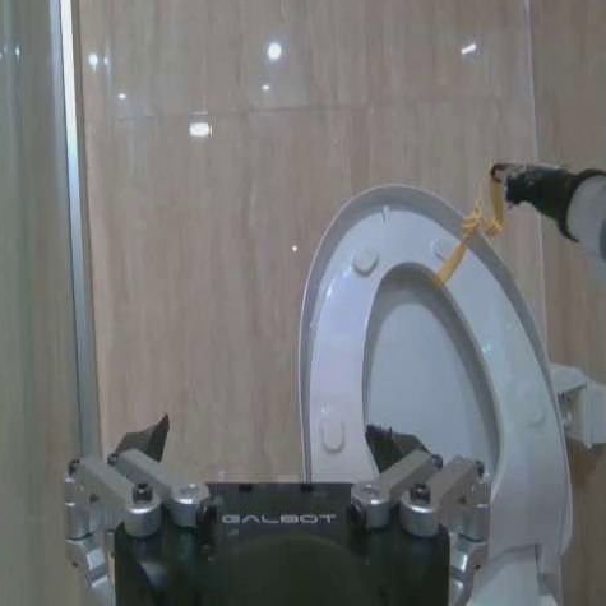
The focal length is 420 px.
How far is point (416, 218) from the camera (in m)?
0.700
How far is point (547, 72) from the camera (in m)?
0.951
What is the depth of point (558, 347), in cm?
94.2
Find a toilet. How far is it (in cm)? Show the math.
Position in the image: (415, 356)
Opposite edges: (300, 406), (552, 389)
Apparent size = √((552 - 300)² + (406 - 389)²) = 253 px
Real size ≈ 37.4 cm
Depth = focal length · real size / apparent size = 420 · 37.4 / 253 = 62.1 cm
